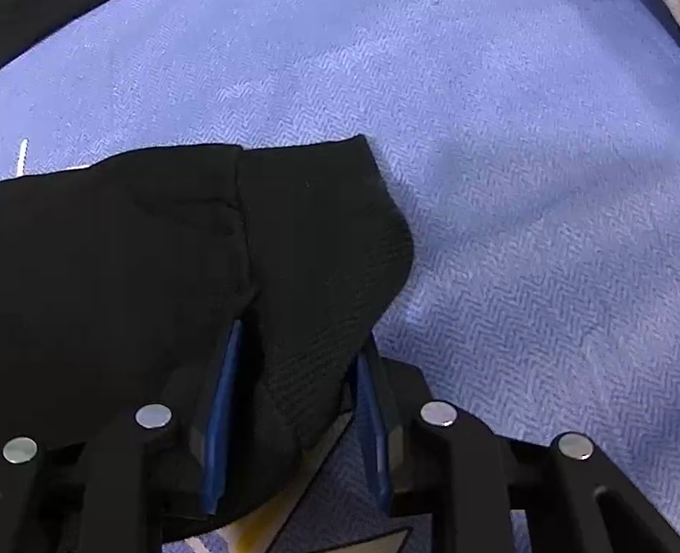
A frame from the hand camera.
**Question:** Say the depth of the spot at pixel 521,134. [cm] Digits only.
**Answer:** 14.9

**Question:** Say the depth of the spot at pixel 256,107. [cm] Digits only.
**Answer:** 17.0

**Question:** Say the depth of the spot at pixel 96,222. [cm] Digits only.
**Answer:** 14.8

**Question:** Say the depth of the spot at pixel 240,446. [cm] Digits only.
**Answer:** 10.2

